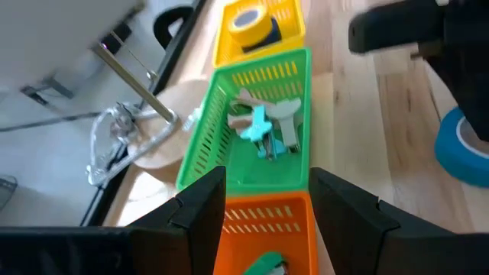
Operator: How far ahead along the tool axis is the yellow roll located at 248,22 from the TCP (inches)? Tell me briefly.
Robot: Around 10.7 inches forward.
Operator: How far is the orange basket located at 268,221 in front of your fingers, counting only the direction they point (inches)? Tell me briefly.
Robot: 2.6 inches in the pointing direction.
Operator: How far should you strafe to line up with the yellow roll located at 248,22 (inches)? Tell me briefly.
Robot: From here, 0.3 inches to the left.
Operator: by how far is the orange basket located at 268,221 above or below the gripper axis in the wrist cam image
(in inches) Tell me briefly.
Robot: Around 2.9 inches down, I think.
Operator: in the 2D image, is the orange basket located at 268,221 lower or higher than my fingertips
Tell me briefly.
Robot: In the 2D image, the orange basket located at 268,221 appears lower than the fingertips.
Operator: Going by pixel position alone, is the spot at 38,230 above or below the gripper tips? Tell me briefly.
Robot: In the image, the spot at 38,230 is below the gripper tips.
